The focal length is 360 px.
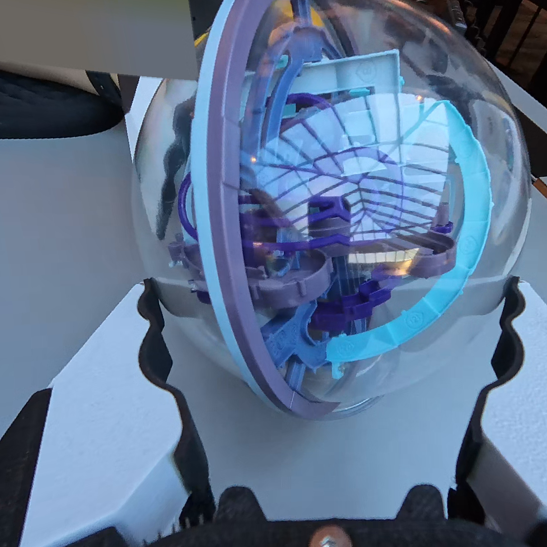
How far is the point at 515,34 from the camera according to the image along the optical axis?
2831 millimetres

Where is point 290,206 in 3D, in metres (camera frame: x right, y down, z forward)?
(0.006, -0.018, 0.102)

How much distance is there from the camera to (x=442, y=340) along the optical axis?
4.32 inches

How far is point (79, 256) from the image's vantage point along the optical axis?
26.0 cm

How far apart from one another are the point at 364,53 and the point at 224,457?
182mm

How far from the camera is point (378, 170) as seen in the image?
0.102 meters

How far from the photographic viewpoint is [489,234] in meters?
0.103

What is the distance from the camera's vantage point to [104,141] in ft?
1.118

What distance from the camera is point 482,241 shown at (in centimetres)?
10.3

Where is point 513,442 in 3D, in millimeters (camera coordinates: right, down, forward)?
(45, 32, 59)

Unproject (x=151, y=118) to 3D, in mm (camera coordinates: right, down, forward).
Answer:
(-37, -49, 130)

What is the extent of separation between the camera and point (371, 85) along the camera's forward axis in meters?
0.105

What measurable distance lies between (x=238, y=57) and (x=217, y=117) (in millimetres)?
19

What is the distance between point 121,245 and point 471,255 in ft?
0.756

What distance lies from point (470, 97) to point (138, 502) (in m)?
0.133

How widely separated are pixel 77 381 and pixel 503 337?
0.348ft

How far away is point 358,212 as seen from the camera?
101mm
